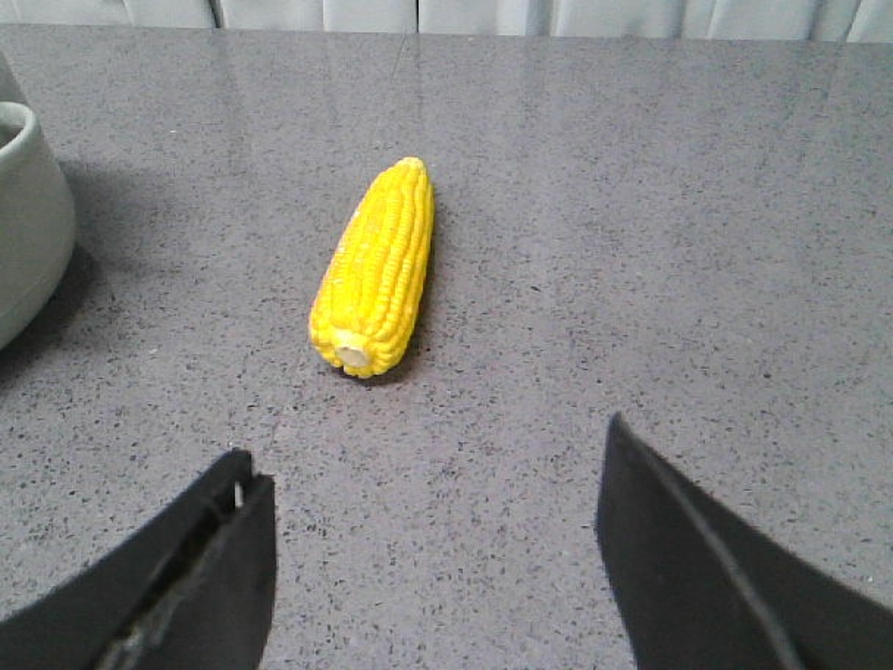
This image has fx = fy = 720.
jaw tips to the corn seen at column 375, row 266 forward along the gripper's pointing direction (centimetres): 25.1
the corn seen at column 375, row 266 lateral side relative to the gripper: left
